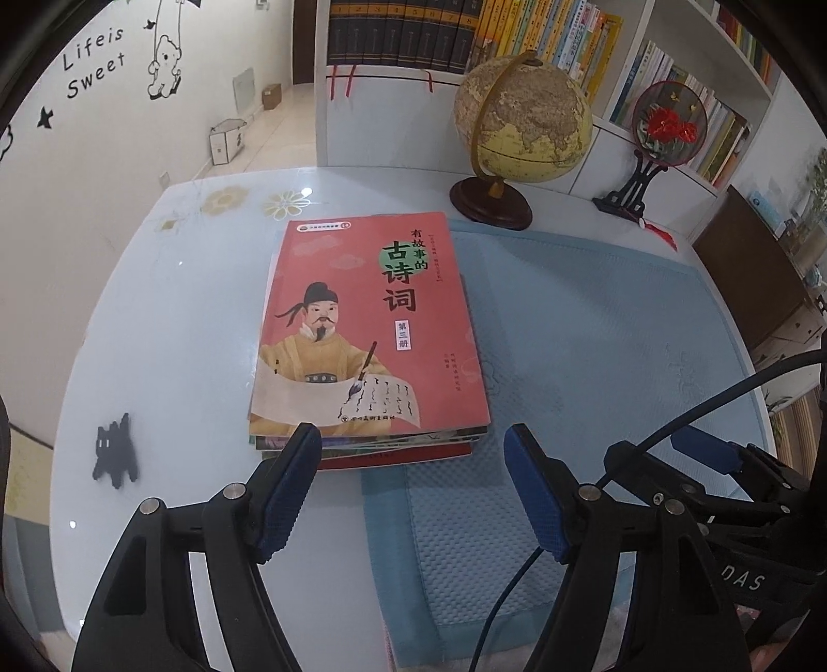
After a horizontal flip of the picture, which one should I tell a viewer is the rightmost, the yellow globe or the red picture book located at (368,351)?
The red picture book
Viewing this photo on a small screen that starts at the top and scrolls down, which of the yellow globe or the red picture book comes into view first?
The yellow globe
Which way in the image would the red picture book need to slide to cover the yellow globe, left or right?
Right
